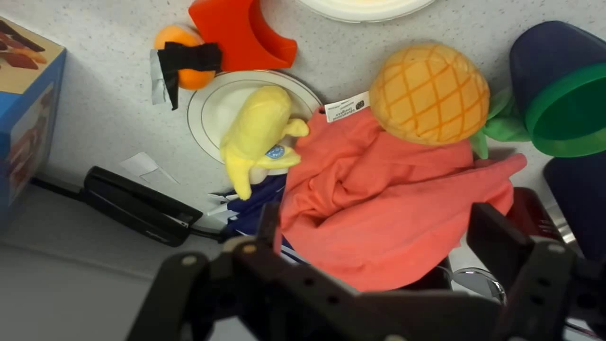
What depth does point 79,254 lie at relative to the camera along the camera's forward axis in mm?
471

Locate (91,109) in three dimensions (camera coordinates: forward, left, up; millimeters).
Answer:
(394, 242, 70)

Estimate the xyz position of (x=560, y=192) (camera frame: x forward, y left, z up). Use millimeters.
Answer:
(400, -295, -25)

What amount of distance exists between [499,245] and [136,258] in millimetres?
508

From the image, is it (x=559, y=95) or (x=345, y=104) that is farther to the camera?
(x=345, y=104)

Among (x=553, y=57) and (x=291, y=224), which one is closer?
(x=553, y=57)

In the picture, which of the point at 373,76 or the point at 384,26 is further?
the point at 373,76

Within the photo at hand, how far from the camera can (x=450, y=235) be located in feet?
1.312

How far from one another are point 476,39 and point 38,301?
0.555 m

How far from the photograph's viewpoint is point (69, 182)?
50.2cm

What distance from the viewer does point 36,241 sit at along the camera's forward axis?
44.4 centimetres

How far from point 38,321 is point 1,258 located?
0.283 feet

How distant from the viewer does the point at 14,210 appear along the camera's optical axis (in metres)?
0.443

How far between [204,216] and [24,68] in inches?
12.42

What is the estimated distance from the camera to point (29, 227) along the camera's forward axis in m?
0.446

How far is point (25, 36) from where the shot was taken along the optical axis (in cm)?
31.5

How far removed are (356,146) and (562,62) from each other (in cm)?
19.2

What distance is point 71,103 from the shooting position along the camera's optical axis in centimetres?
38.9

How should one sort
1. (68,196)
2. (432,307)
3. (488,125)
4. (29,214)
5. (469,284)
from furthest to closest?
(469,284) → (68,196) → (29,214) → (488,125) → (432,307)

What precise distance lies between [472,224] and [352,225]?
0.725 feet

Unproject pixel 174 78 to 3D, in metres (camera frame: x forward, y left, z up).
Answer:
(0.290, 0.108, 0.077)

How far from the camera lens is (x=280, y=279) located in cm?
9.3

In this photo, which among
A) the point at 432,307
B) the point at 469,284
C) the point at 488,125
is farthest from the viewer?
the point at 469,284
